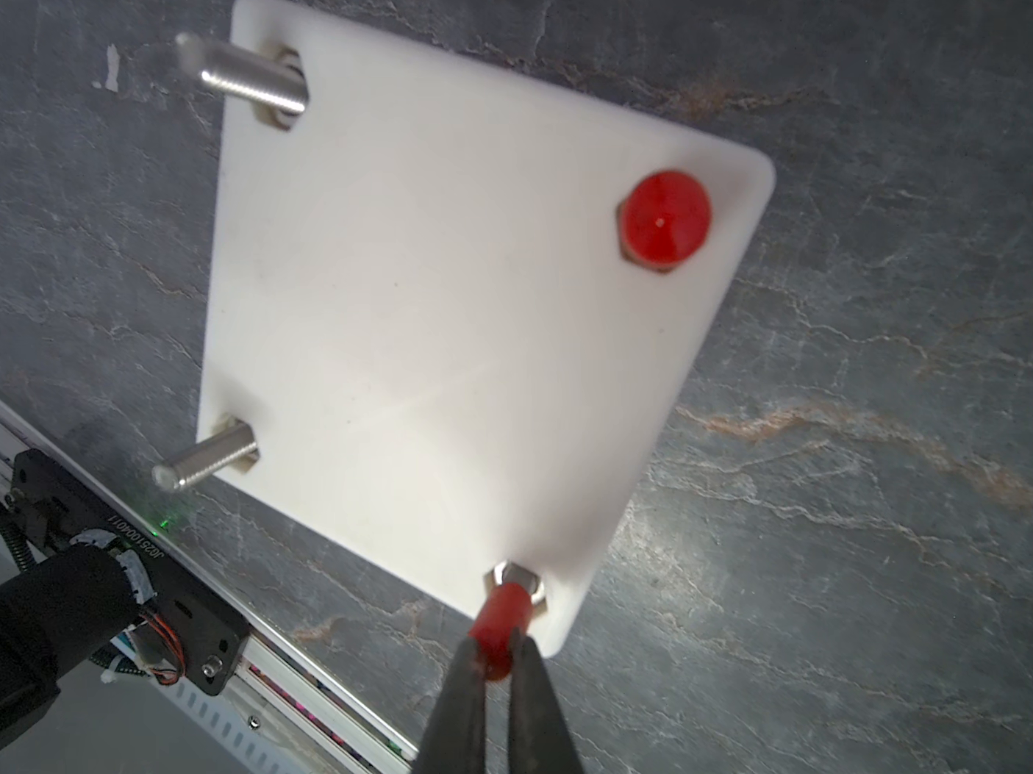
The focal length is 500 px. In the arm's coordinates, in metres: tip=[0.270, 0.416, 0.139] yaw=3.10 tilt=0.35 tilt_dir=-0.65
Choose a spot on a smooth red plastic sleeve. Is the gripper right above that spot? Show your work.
Smooth red plastic sleeve: at (504, 609)
Where the gripper would land: (496, 663)
Offset right in the picture: about -0.001 m
Offset up in the picture: about 0.005 m
Picture right, in the arm's axes = (cos(yaw), sin(yaw)) = (cos(3.10), sin(3.10)) = (-0.999, 0.042)
Picture up, in the arm's axes = (-sin(yaw), cos(yaw)) = (-0.042, -0.999)
Move = offset right * picture right + offset up * picture up = -0.001 * (-0.999, 0.042) + 0.005 * (-0.042, -0.999) = (0.001, -0.005) m
Goal = tip + move = (0.270, 0.416) + (0.001, -0.005) = (0.271, 0.411) m
Distance to move = sqrt(0.001^2 + (-0.005)^2) = 0.005 m
Lined up (within 0.02 m)? 0.005 < 0.02, so yes
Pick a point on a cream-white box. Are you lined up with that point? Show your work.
Cream-white box: at (432, 304)
Where the gripper would land: (496, 663)
Offset right in the picture: about -0.020 m
Offset up in the picture: about 0.062 m
Picture right, in the arm's axes = (cos(yaw), sin(yaw)) = (cos(3.10), sin(3.10)) = (-0.999, 0.042)
Picture up, in the arm's axes = (-sin(yaw), cos(yaw)) = (-0.042, -0.999)
Move = offset right * picture right + offset up * picture up = -0.020 * (-0.999, 0.042) + 0.062 * (-0.042, -0.999) = (0.017, -0.063) m
Goal = tip + move = (0.270, 0.416) + (0.017, -0.063) = (0.287, 0.353) m
Distance to move = sqrt(0.017^2 + (-0.063)^2) = 0.065 m
Lined up (within 0.02 m)? 0.065 >= 0.02, so no
